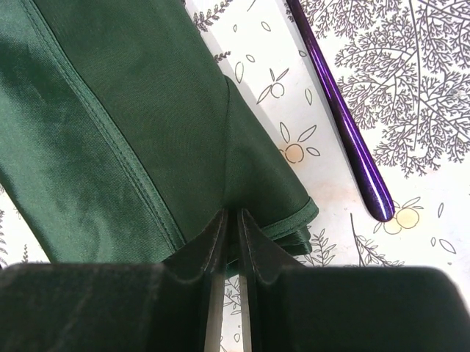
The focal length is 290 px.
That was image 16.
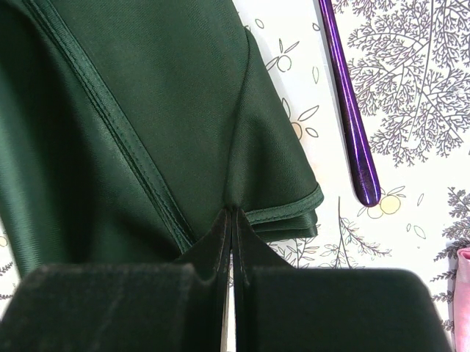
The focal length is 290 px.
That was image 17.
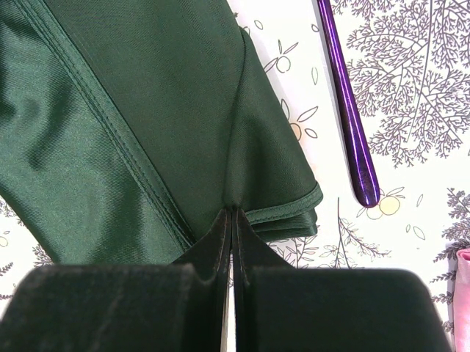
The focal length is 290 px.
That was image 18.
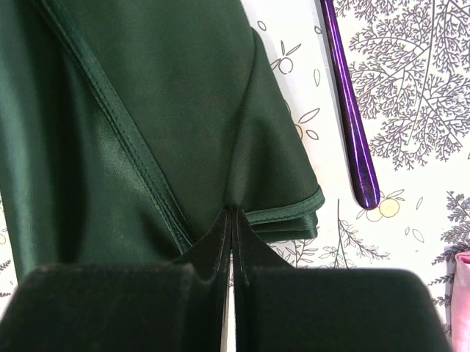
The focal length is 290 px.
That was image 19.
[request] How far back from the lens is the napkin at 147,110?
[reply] 14.1 cm
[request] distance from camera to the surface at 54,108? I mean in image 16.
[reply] 17.0 cm
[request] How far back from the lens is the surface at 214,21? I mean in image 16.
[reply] 13.8 cm
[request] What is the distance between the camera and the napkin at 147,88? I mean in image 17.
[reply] 13.4 cm
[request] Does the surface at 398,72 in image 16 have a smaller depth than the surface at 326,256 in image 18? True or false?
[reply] true
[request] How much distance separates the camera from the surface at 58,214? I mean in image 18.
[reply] 16.9 cm
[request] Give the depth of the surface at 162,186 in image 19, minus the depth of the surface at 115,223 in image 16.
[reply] -2.5 cm
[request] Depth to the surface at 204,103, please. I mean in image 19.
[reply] 13.7 cm
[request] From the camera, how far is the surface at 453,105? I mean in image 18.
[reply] 12.5 cm
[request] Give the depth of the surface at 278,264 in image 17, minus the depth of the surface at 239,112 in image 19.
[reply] -5.0 cm
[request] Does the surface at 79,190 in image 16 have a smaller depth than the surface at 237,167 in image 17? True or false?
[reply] false
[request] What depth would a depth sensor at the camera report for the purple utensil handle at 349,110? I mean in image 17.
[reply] 13.0 cm
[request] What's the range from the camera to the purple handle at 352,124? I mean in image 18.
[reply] 13.2 cm
